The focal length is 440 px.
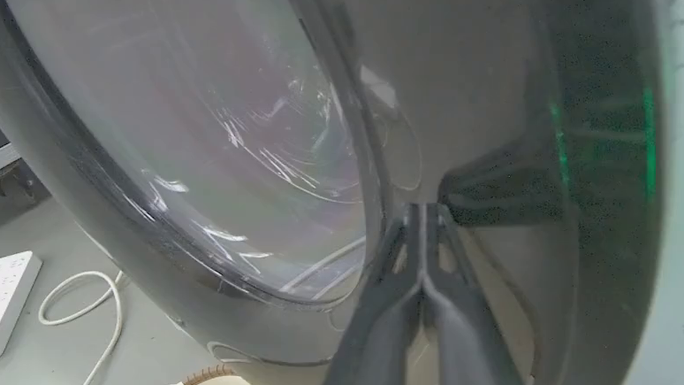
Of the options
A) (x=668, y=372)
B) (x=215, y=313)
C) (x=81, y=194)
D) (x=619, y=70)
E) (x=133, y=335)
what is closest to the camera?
(x=619, y=70)

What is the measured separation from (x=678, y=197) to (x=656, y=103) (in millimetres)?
29

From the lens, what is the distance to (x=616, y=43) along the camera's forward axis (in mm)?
79

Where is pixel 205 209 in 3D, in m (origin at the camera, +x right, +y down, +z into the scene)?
(-0.109, 0.014, 0.370)

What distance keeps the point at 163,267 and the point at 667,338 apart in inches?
13.96

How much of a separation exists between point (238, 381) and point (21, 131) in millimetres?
312

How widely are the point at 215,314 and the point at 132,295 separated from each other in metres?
0.57

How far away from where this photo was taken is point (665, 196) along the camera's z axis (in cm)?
9.3

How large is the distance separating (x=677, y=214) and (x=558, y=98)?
0.05m

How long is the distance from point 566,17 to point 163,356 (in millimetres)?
772

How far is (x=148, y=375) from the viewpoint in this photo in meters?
0.70

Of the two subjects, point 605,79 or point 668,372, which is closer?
point 605,79

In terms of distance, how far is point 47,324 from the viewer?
832 mm

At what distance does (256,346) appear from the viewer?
0.32 meters

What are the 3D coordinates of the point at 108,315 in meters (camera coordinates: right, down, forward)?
(-0.404, 0.215, 0.816)

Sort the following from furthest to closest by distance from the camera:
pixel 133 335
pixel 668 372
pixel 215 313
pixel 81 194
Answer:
pixel 133 335 → pixel 81 194 → pixel 215 313 → pixel 668 372

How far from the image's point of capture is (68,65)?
343mm

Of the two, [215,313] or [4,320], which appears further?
[4,320]

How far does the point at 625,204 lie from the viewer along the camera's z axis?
0.09m

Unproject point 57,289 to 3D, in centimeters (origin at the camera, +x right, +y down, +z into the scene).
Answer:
(-53.2, 18.4, 89.3)

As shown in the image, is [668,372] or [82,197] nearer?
[668,372]

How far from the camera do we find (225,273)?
0.34 m

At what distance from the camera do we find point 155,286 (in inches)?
15.29
